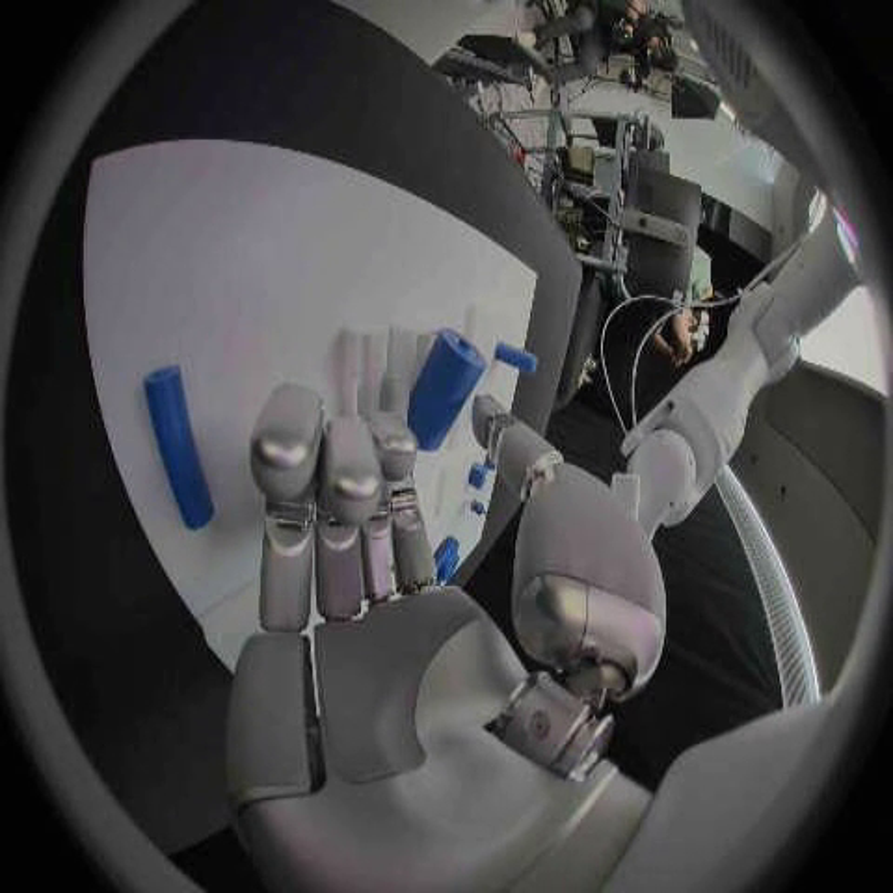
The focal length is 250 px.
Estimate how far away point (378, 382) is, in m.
0.148
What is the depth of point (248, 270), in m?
0.072
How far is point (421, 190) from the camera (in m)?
0.122
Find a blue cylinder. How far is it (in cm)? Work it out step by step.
Location: (451, 371)
Edge pixels: (417, 379), (463, 403)
Span in pixels = sqrt((463 - 417)^2 + (403 - 379)^2) = 52 px
Real span ≈ 3.3 cm
Depth = focal length * real span / span in pixels = 250 * 3.3 / 52 = 15.9 cm
